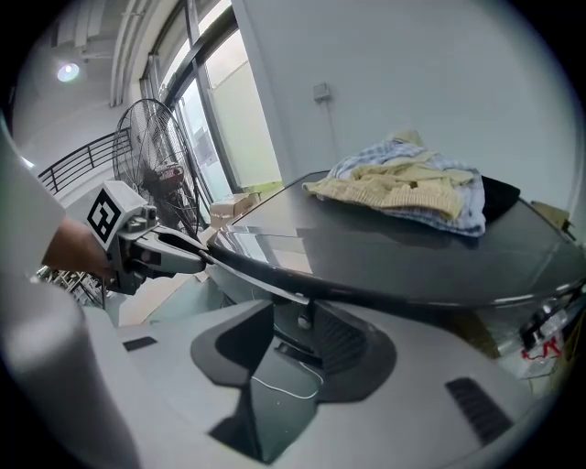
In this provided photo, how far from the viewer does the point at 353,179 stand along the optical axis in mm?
168

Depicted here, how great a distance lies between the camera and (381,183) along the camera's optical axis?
14.3 centimetres

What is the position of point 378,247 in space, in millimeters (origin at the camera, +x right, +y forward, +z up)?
(75, 110, -13)

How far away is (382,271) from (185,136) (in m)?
2.73

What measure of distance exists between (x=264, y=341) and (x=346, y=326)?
56 mm

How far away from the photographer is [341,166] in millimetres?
220

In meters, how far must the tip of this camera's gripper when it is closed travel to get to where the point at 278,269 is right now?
0.02

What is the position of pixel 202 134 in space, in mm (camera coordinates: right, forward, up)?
(-1194, 1394, 1306)

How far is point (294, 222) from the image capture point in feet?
0.54

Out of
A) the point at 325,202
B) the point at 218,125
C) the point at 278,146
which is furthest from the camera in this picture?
the point at 218,125

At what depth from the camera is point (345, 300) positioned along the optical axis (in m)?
0.09

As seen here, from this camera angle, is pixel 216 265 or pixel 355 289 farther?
pixel 216 265

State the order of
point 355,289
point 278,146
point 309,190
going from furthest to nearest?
point 278,146, point 309,190, point 355,289

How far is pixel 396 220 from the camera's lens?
0.13 metres

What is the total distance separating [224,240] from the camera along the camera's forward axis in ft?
0.56

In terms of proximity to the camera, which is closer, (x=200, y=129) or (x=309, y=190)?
(x=309, y=190)

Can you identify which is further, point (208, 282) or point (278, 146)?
point (208, 282)

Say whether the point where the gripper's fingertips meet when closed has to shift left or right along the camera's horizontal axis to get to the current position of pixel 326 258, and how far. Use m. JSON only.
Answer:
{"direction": "right", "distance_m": 0.035}

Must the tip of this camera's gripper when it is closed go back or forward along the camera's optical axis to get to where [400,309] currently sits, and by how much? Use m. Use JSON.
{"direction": "back", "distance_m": 0.030}

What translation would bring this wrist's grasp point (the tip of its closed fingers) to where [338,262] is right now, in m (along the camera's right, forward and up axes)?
(0.044, 0.002, 0.029)

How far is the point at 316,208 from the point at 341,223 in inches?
2.23

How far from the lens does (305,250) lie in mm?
125

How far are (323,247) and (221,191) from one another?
2.15m

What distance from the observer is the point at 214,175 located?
173.3 centimetres

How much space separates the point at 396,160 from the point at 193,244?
35.7 centimetres

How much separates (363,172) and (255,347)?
0.21 metres

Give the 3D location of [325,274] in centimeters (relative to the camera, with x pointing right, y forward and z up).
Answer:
(2.5, 10.3, -3.2)
